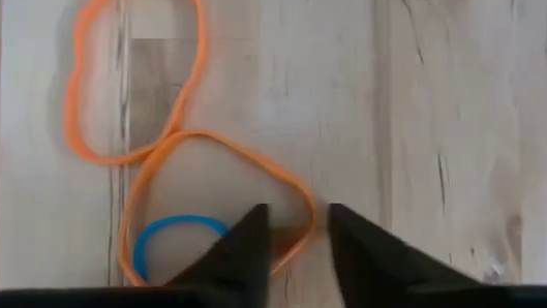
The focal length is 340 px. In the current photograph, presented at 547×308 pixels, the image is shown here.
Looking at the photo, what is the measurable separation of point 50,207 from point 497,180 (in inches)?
5.47

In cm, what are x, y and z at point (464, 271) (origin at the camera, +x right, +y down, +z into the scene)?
(6.1, 3.8, 10.6)

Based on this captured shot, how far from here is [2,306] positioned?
0.034 metres

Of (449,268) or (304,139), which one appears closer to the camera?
(449,268)

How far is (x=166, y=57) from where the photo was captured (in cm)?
10.1

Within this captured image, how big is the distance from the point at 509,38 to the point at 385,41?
4.1 centimetres

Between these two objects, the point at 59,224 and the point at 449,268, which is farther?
the point at 59,224

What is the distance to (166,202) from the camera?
0.327 feet

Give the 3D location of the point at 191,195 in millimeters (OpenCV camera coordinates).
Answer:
(-24, 13, 100)

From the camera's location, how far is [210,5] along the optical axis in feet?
0.344

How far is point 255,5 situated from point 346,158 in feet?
0.182

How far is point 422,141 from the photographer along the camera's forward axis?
10.6 centimetres

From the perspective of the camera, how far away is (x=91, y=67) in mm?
100

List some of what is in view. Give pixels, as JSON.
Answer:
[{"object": "orange rubber band", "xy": [162, 139]}, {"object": "blue band", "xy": [174, 234]}]

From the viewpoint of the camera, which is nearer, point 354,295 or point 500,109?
point 354,295

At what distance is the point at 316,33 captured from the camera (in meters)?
0.104

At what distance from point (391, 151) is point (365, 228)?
0.099 feet

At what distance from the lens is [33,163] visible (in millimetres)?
99
